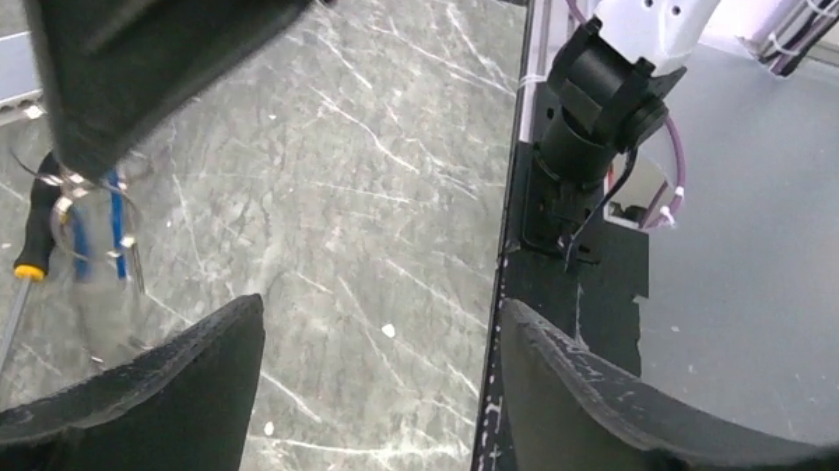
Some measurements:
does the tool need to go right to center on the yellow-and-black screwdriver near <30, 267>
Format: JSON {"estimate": false}
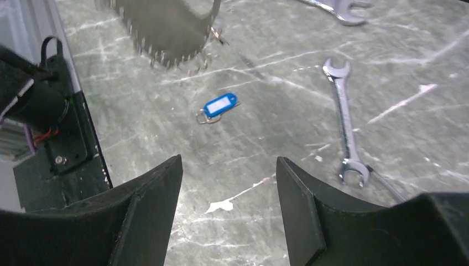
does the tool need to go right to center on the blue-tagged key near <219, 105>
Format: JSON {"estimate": false}
